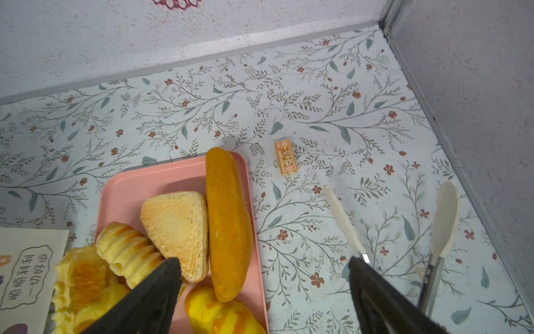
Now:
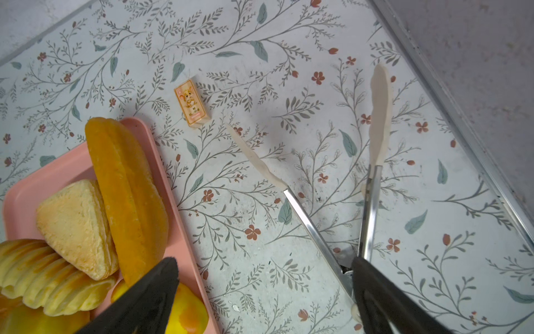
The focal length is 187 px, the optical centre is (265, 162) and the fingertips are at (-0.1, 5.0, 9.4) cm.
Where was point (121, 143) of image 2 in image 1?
[235, 173]
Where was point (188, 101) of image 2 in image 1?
[285, 155]
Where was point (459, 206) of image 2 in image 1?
[498, 312]
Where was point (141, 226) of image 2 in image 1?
[242, 247]
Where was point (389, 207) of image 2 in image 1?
[438, 294]
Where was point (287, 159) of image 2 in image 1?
[356, 225]
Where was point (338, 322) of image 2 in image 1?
out of view
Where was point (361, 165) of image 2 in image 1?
[417, 250]
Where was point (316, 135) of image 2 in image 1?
[382, 213]
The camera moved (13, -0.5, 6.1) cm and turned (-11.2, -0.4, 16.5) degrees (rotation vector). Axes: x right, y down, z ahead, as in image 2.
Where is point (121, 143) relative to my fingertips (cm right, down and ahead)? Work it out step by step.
Same point in image 1: (235, 173)
Lens distortion: small
Without the rotation = (235, 173) rotated by (11.2, 0.4, -16.5) degrees = (235, 145)
Parallax in x = 235 - 121 = 114 px
Pixels from centre = 235 - 265 = -30 px
Depth = (focal length × move right - pixels from centre × move ahead) / parallax = (187 × 13 - (-30) × 6.1) / 114 = (2431 - (-183)) / 114 = 2614 / 114 = 22.9 cm
Right of the camera = (x - centre x) × depth / focal length = (121 - 265) × 22.9 / 187 = -17.6 cm
Down from the camera = (y - centre y) × depth / focal length = (143 - 162) × 22.9 / 187 = -2.3 cm
From the fingertips = (right, down, depth) - fingertips = (-17.6, -2.3, 22.9) - (-0.1, 5.0, 9.4) = (-17.5, -7.3, 13.5) cm
Is that point where the fingertips would close? no
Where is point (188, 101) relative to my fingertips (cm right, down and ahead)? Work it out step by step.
Same point in image 1: (285, 155)
Lens distortion: small
Without the rotation = (285, 155) rotated by (11.2, 0.4, -16.5) degrees = (279, 112)
Parallax in x = 279 - 188 = 91 px
Pixels from centre = 279 - 265 = 14 px
Depth = (focal length × move right - pixels from centre × move ahead) / parallax = (187 × 13 - 14 × 6.1) / 91 = (2431 - 85.4) / 91 = 2345.6 / 91 = 25.8 cm
Right of the camera ≈ -10.5 cm
Down from the camera ≈ -7.8 cm
From the fingertips = (right, down, depth) - fingertips = (-10.5, -7.8, 25.8) - (-0.1, 5.0, 9.4) = (-10.4, -12.8, 16.4) cm
Is that point where the fingertips would close? no
